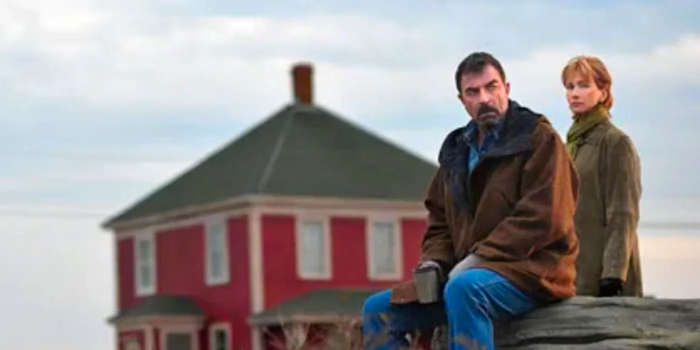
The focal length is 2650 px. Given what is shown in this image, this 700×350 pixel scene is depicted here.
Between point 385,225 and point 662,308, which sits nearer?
point 662,308

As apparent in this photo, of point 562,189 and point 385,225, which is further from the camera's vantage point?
point 385,225

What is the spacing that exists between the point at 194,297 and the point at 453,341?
2002 inches

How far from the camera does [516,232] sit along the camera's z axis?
32.7 ft

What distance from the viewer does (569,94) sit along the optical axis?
11.3 meters

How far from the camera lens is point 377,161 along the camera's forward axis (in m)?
62.8

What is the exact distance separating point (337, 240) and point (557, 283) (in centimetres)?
4802

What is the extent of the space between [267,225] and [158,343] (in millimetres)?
4028

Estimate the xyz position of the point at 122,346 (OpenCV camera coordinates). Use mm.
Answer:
(-5342, 4017, 62212)

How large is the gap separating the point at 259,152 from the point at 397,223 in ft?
18.0

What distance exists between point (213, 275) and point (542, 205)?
49.7 m

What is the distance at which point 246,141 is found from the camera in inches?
2577

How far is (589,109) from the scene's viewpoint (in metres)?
11.3

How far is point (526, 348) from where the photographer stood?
10.4 metres

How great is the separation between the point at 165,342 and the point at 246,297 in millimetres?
3392

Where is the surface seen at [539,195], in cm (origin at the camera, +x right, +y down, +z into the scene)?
(72, 8, 1002)

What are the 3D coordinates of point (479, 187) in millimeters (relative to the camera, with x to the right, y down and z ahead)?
(503, 49, 10284)

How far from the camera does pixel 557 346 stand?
34.1 feet

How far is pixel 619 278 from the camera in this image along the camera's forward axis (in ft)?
36.1

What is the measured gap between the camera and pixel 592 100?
36.8 feet
